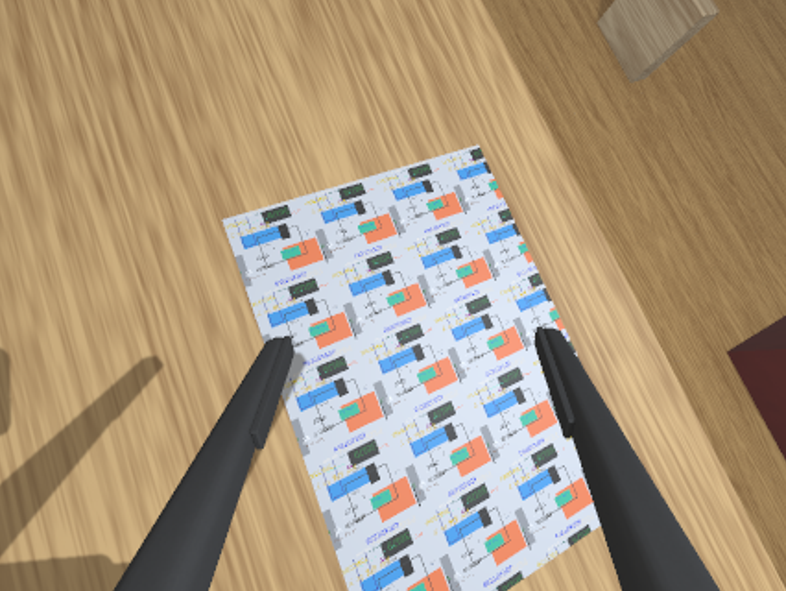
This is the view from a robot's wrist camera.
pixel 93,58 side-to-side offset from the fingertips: 23.2 centimeters left
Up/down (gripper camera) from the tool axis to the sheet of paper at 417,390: down
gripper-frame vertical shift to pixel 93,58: 5.4 centimeters up
